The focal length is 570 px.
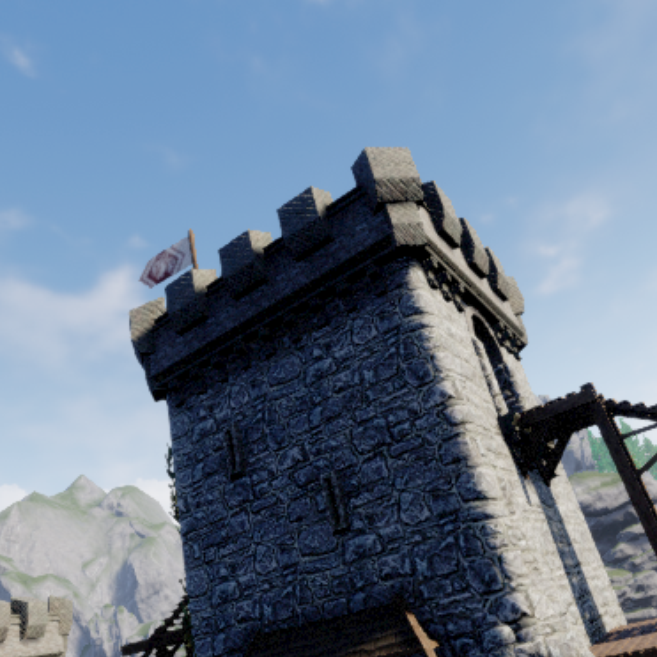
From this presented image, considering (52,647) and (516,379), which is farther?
(52,647)

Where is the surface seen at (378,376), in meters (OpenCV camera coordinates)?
(1.32, 1.30, 14.94)

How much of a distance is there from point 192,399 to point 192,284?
12.5ft

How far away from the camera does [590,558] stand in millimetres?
17624

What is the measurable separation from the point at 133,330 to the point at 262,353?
18.0 feet

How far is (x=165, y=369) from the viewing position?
19.1 metres

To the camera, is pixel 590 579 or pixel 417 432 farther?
pixel 590 579

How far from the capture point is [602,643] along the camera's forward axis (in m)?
13.3

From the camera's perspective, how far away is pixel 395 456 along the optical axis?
13.9 m

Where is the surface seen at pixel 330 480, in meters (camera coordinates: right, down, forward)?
(0.06, 4.06, 14.77)

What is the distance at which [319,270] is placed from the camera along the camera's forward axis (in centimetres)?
1656

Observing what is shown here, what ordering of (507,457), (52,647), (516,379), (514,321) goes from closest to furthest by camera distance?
(507,457) < (516,379) < (514,321) < (52,647)

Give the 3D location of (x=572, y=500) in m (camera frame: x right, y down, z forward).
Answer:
(8.55, 6.04, 19.33)

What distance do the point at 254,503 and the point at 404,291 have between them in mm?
7360

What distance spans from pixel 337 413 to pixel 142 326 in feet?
28.5

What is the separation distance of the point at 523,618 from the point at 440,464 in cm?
363

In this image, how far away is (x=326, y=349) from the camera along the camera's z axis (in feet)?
53.0

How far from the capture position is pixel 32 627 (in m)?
29.9

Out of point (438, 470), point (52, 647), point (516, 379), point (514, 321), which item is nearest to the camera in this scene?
point (438, 470)

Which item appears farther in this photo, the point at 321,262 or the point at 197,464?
the point at 197,464

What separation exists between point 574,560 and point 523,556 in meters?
4.90

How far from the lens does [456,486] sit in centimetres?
1285

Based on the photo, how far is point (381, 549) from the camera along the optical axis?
13.4 m
